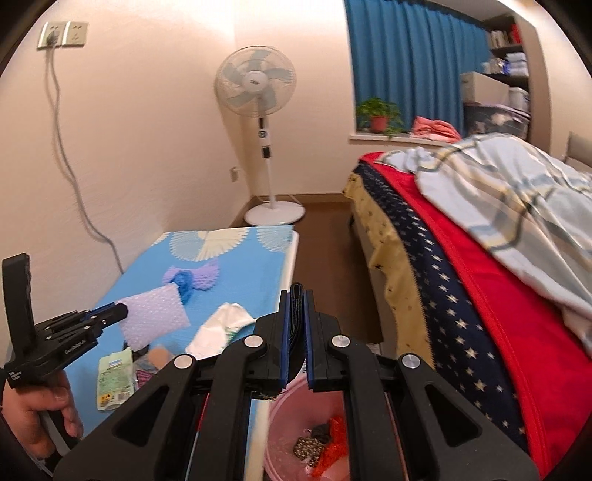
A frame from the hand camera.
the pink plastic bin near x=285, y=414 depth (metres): 0.30
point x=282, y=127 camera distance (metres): 1.40
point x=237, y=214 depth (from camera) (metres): 1.42
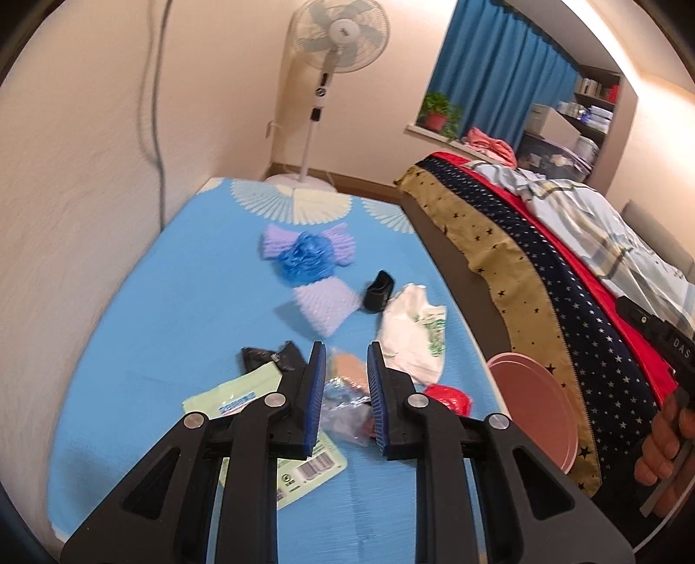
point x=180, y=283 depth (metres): 0.28
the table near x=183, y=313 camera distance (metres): 0.26
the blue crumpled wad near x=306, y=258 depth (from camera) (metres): 0.36
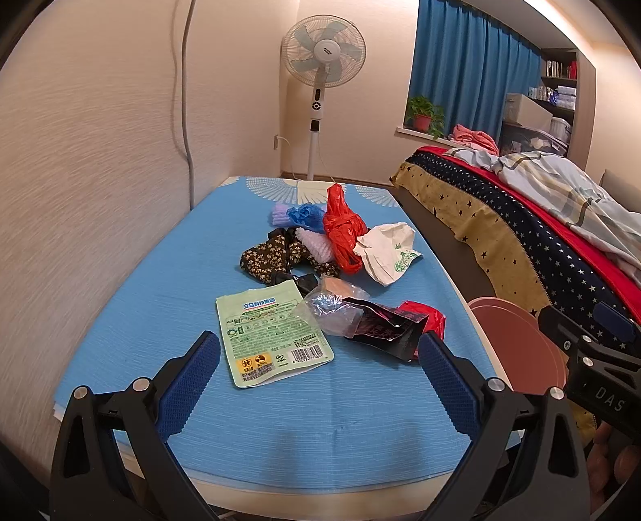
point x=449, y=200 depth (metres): 0.76
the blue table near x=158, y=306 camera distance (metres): 0.25
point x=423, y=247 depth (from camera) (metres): 0.42
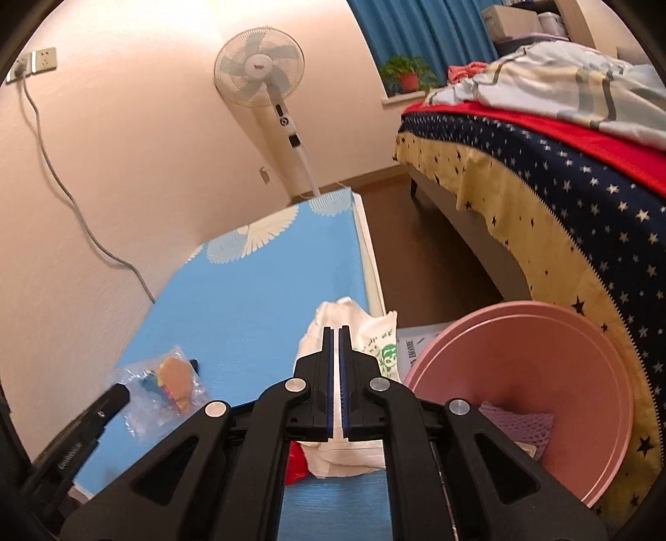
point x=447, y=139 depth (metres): 0.49
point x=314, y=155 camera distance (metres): 1.44
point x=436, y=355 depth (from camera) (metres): 0.24
